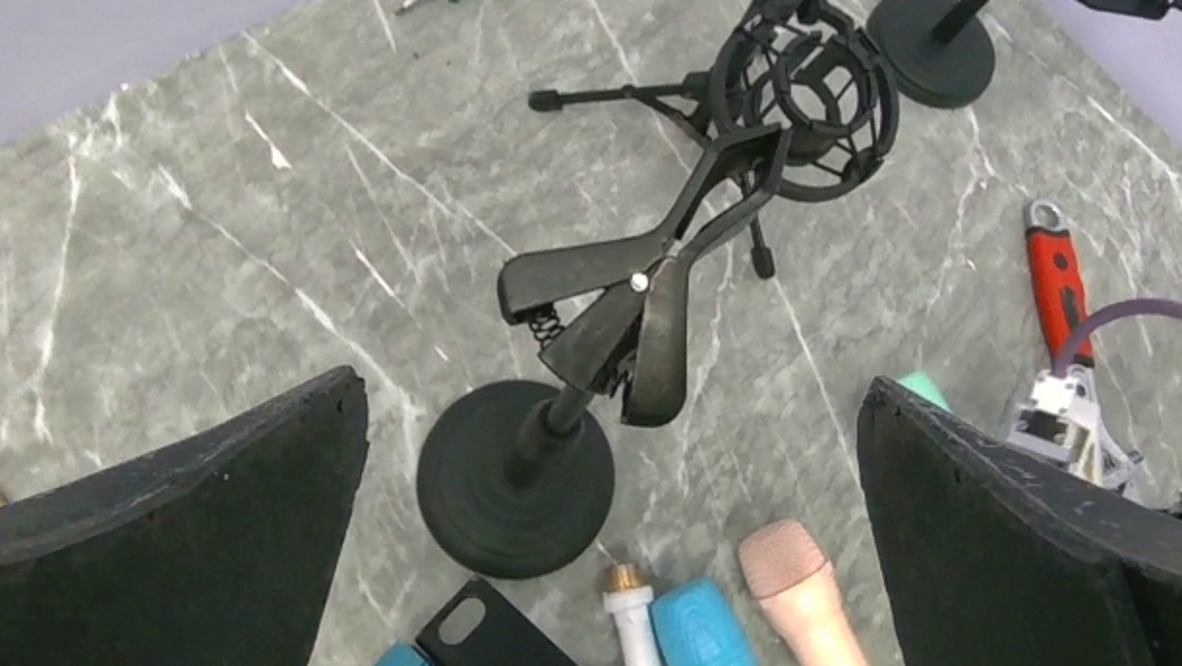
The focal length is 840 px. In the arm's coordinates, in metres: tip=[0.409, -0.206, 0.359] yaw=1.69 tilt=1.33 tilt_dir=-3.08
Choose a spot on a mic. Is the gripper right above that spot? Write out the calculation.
Mic: at (794, 589)
Going straight down, the gripper lands at: (484, 579)
Error right in the image ~ 0.161 m
Error up in the image ~ -0.003 m
Image right, in the arm's axes = (cos(yaw), sin(yaw)) = (cos(1.69), sin(1.69)) = (-0.119, 0.993)
Image up, in the arm's axes = (-sin(yaw), cos(yaw)) = (-0.993, -0.119)
Move = error right * image right + error up * image up = 0.161 * (-0.119, 0.993) + (-0.003) * (-0.993, -0.119) = (-0.016, 0.160) m
Goal = tip + move = (0.409, -0.206) + (-0.016, 0.160) = (0.393, -0.046) m
Length of the move = sqrt((-0.016)**2 + 0.160**2) = 0.161 m
Lined up (within 0.02 m)? 0.161 >= 0.02, so no
